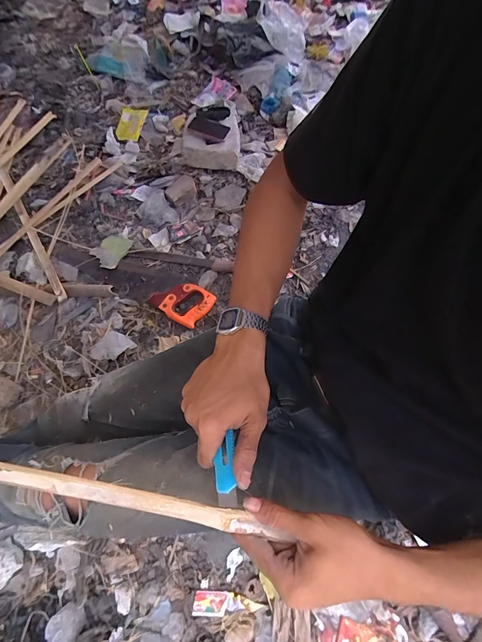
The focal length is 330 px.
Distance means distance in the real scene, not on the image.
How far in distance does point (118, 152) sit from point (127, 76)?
411mm

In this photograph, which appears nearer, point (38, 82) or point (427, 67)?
point (427, 67)

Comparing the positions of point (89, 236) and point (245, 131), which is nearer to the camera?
point (89, 236)

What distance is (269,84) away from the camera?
121.9 centimetres

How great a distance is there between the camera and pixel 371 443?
36.8 cm

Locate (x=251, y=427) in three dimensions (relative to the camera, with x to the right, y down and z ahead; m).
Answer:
(0.011, 0.107, 0.327)

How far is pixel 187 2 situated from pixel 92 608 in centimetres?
208.7

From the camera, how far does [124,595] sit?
64.1cm

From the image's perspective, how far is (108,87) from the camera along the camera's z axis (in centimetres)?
122.1

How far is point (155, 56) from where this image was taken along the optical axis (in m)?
1.267

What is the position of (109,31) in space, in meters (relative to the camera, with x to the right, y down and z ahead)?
(-0.541, -1.198, 1.346)

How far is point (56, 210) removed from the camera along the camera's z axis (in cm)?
97.4

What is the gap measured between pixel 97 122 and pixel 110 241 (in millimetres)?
545

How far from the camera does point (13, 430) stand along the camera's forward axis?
0.766 meters

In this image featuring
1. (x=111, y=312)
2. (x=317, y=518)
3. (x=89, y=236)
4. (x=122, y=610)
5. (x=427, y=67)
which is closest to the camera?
(x=427, y=67)

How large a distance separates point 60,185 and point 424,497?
4.083 ft

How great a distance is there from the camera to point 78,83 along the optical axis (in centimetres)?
125.9

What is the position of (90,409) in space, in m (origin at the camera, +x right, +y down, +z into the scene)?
(-0.264, 0.157, 0.573)

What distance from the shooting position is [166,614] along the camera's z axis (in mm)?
633

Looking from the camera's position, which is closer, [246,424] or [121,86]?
[246,424]

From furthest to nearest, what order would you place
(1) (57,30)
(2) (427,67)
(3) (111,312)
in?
1. (1) (57,30)
2. (3) (111,312)
3. (2) (427,67)

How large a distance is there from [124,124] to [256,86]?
1.663 feet

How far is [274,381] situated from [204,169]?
34.17 inches
